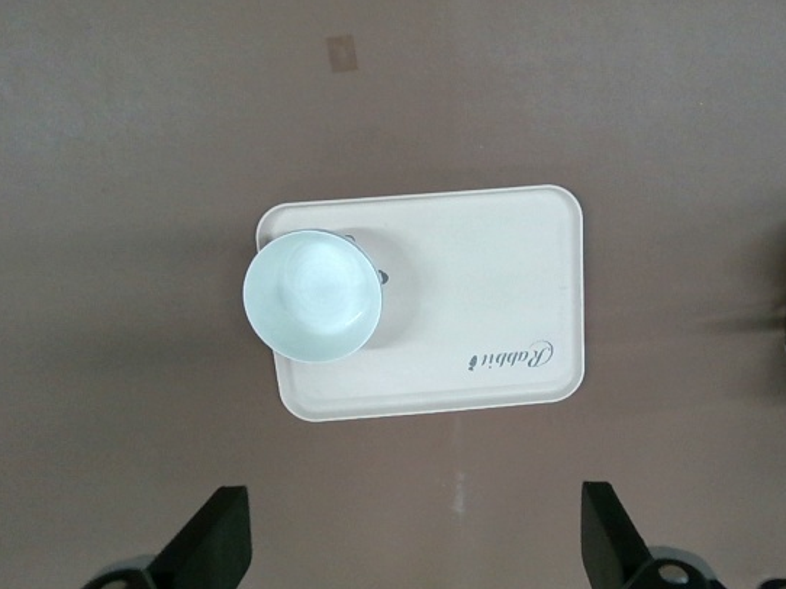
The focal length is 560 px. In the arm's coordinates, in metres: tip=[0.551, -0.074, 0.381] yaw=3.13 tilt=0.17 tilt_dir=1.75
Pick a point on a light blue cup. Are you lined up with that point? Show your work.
Light blue cup: at (312, 286)
Going straight down, the gripper lands at: (429, 243)
Error right in the image ≈ -0.110 m
Error up in the image ≈ -0.033 m
Image right, in the arm's axes = (cos(yaw), sin(yaw)) = (cos(3.13), sin(3.13)) = (-1.000, 0.012)
Image up, in the arm's axes = (-sin(yaw), cos(yaw)) = (-0.012, -1.000)
Move = error right × image right + error up × image up = -0.110 × (-1.000, 0.012) + (-0.033) × (-0.012, -1.000) = (0.110, 0.032) m
Target = tip + move = (0.551, -0.074) + (0.110, 0.032) = (0.661, -0.042) m
Length of the move = √(0.110² + 0.032²) = 0.115 m
Lined up (within 0.02 m)? 0.115 ≥ 0.02, so no
